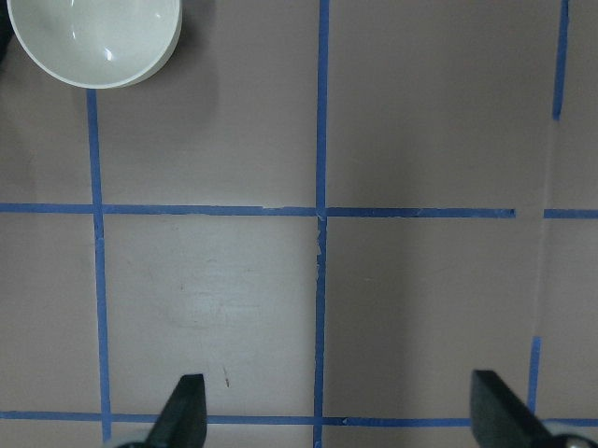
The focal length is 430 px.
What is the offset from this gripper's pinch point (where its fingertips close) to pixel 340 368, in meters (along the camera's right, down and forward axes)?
(0.031, 0.102, 0.324)

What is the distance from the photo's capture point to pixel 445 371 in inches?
19.05

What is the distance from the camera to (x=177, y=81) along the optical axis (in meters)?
0.447

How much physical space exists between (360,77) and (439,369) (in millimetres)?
329

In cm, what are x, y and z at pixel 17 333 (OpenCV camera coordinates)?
(-31.6, 12.0, 48.0)

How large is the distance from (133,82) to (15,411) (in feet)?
1.304

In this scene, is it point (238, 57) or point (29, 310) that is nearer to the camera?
point (238, 57)

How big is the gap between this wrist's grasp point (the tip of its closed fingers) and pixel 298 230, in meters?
0.309

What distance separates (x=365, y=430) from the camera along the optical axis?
19.42 inches

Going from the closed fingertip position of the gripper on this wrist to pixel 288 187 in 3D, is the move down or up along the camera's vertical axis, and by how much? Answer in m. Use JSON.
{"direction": "up", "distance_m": 0.098}

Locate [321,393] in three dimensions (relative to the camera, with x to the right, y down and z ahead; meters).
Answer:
(0.023, 0.189, 0.488)

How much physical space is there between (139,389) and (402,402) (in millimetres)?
296

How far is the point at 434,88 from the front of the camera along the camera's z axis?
17.52 inches

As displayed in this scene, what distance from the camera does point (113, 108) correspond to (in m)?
0.451

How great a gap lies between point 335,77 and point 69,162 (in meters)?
0.293

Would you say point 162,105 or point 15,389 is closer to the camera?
point 162,105

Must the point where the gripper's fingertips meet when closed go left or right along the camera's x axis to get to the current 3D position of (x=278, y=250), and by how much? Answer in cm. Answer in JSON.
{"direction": "left", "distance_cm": 3.7}

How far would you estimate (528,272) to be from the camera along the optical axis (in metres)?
0.468

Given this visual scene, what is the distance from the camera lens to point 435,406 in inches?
19.25

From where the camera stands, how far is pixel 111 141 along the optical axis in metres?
0.454

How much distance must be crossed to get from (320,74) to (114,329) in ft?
1.165

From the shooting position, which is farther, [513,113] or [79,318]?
[79,318]

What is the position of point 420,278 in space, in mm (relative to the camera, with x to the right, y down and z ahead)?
(129, 57, 470)

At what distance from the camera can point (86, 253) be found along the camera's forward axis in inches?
18.45

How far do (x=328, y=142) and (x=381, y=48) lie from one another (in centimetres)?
10.8
